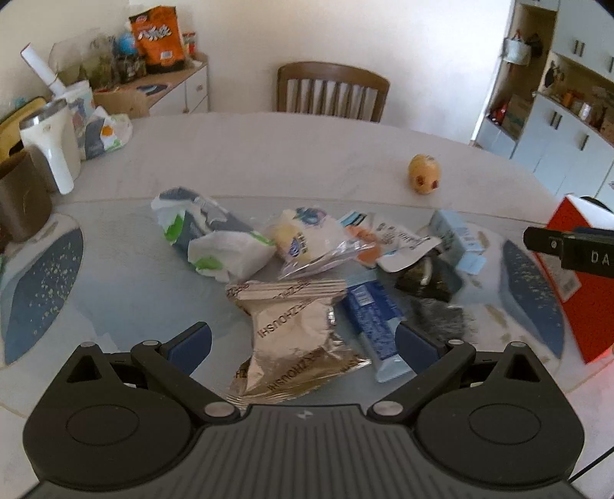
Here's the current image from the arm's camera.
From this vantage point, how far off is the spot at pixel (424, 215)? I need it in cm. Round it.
Close to 37 centimetres.
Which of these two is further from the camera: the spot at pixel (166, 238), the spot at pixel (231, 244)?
That's the spot at pixel (166, 238).
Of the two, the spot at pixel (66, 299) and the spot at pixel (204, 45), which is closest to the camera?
It looks like the spot at pixel (66, 299) is nearer.
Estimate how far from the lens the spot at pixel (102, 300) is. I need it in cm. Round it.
22 centimetres from the camera.
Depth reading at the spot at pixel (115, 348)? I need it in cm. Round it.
20 centimetres from the camera.
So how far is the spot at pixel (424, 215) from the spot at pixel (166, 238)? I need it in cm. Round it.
Roughly 32 centimetres in a straight line.
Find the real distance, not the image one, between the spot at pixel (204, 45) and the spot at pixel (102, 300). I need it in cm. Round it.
Roughly 111 centimetres in a straight line.
